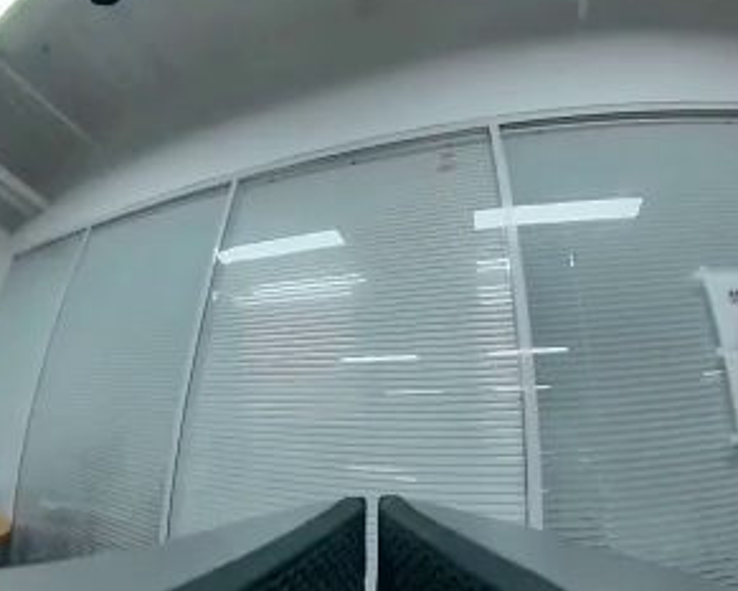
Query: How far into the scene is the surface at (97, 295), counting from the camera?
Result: From where the picture was taken, the surface at (97, 295) is about 1.64 m away.
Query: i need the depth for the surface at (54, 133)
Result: The depth at the surface at (54, 133) is 2.47 m.
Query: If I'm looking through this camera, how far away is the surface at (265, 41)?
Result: From the viewpoint of this photo, the surface at (265, 41) is 2.18 m away.
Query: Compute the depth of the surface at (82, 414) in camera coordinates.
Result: The camera is separated from the surface at (82, 414) by 1.35 m.
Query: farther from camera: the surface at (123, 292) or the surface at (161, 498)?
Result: Of the pair the surface at (123, 292) and the surface at (161, 498), the one farther out is the surface at (123, 292).
